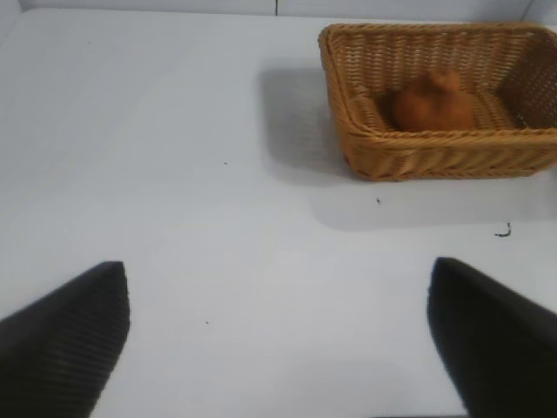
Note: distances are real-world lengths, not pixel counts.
distance the spot at pixel (79, 73) to the spot at pixel (375, 293) ... 18 in
Euclidean the spot at pixel (84, 134)–the spot at pixel (211, 315) ... 11 in
camera proximity the spot at pixel (84, 134) vs the spot at pixel (211, 315) ... The spot at pixel (211, 315)
front-most of the spot at pixel (79, 73), the spot at pixel (375, 293) ... The spot at pixel (375, 293)
the spot at pixel (197, 156) depth estimate ... 20 in
Euclidean distance the spot at pixel (197, 156) to the spot at pixel (169, 277) ... 6 in
measured depth of the spot at pixel (169, 277) ... 16 in
the spot at pixel (344, 304) camera distance ... 16 in
